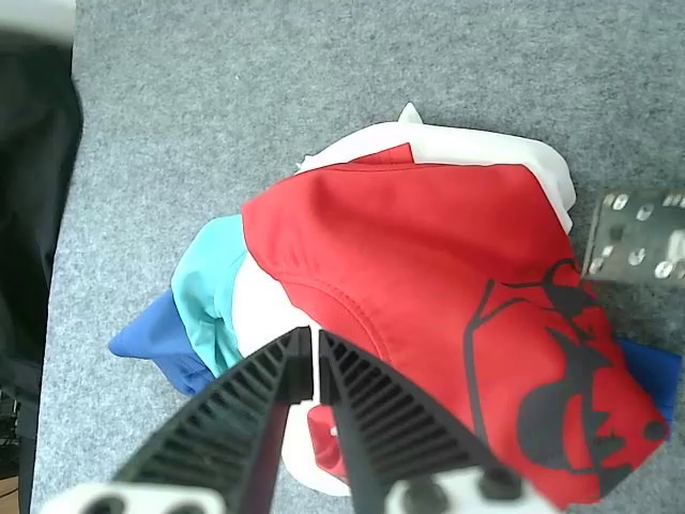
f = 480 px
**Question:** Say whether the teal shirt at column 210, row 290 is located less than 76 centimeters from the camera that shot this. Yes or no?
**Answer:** Yes

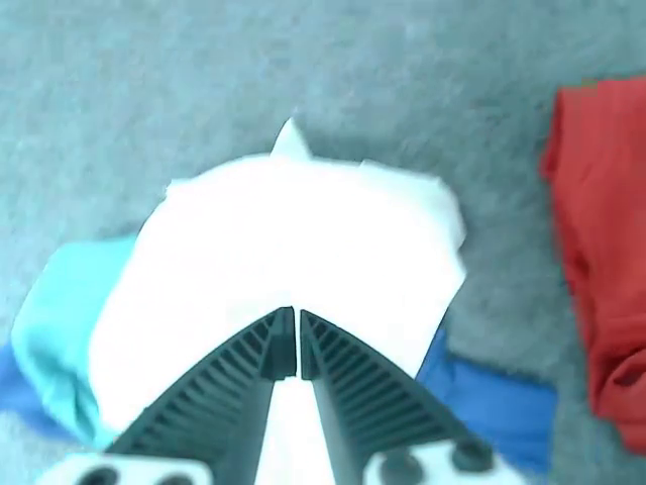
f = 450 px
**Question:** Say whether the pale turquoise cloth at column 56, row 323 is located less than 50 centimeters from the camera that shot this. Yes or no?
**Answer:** Yes

